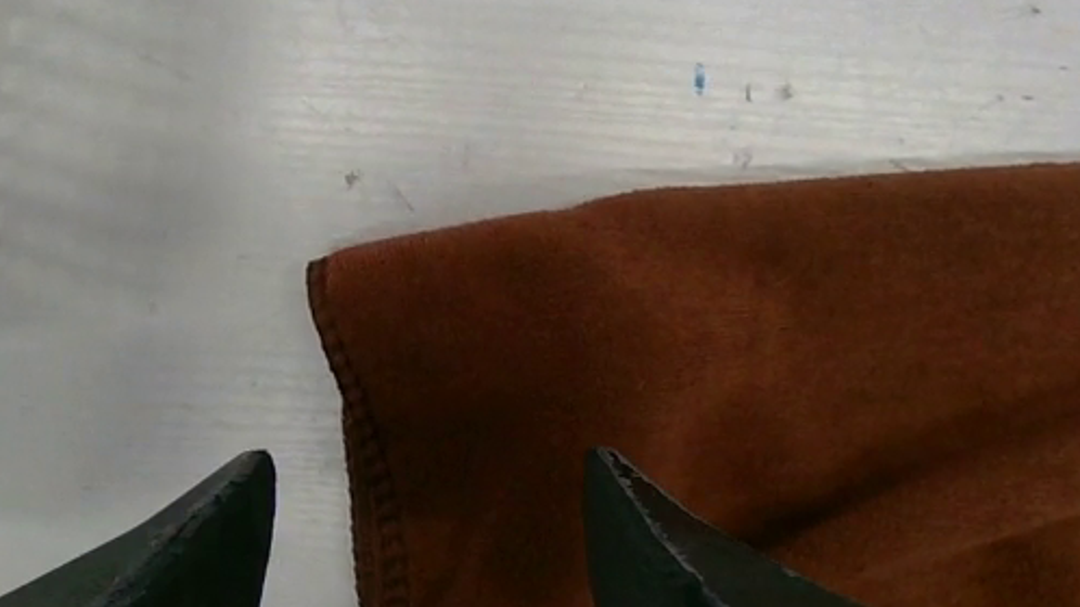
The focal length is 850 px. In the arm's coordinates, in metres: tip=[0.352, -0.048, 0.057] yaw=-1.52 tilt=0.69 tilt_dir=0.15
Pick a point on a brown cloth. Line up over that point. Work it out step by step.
Brown cloth: pixel (888, 376)
Spot straight below the gripper: (446, 417)
Error right in the picture ≈ 0.095 m
Error up in the picture ≈ 0.008 m
Picture right, in the arm's axes = (cos(yaw), sin(yaw)) = (cos(-1.52), sin(-1.52)) = (0.051, -0.999)
Picture up, in the arm's axes = (-sin(yaw), cos(yaw)) = (0.999, 0.051)
Move = error right × picture right + error up × picture up = 0.095 × (0.051, -0.999) + 0.008 × (0.999, 0.051) = (0.013, -0.094) m
Target = tip + move = (0.352, -0.048) + (0.013, -0.094) = (0.365, -0.142) m
Length of the move = √(0.013² + (-0.094)²) = 0.095 m
Lined up to begin with (within 0.02 m)? 0.095 ≥ 0.02, so no
